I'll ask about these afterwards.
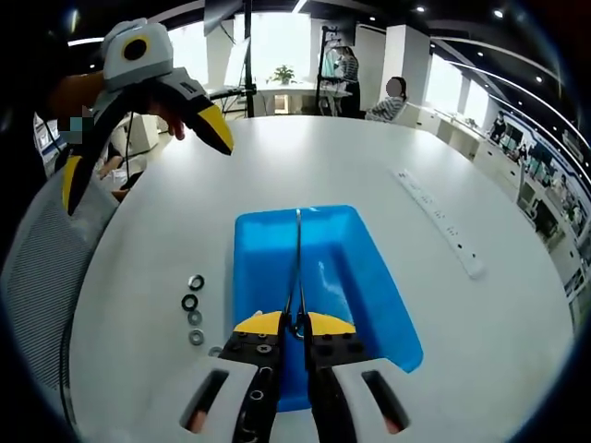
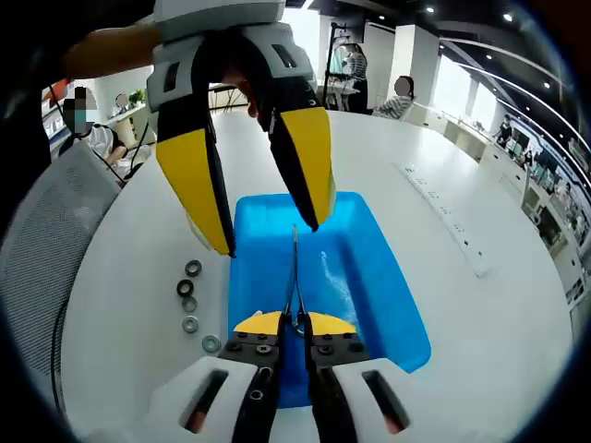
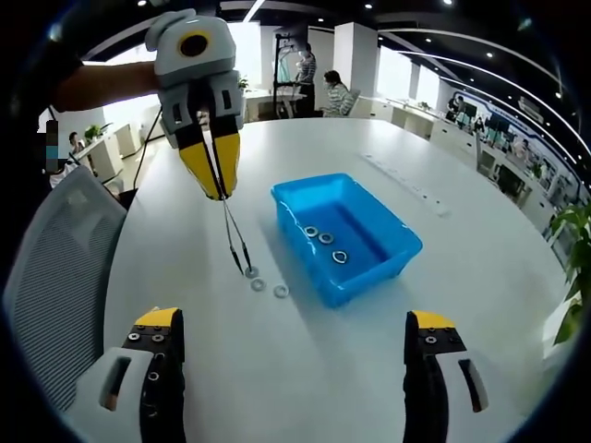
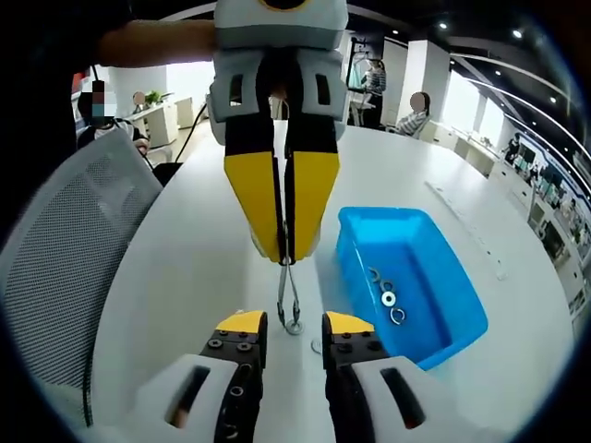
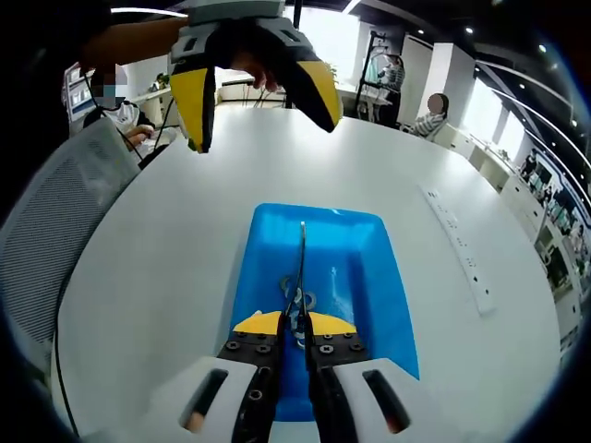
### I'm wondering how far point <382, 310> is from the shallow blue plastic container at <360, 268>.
58 mm

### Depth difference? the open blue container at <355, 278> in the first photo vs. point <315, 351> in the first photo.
118 mm

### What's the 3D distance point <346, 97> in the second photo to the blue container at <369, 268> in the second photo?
2381 mm

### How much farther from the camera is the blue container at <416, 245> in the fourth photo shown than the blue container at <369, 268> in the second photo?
52 mm

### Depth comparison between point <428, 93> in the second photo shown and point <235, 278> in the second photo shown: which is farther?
Point <428, 93> in the second photo shown

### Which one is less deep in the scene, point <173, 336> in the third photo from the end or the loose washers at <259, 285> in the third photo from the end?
Point <173, 336> in the third photo from the end

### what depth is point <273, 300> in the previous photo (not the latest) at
173 mm

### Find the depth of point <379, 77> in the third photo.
3227 mm

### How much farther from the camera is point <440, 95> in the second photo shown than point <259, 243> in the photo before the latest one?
2600 mm

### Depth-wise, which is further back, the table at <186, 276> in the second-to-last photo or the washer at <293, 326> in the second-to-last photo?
The table

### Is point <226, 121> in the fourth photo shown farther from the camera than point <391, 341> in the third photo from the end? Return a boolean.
False

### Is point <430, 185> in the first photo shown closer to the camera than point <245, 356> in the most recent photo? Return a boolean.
False

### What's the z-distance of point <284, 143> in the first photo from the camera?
452 mm

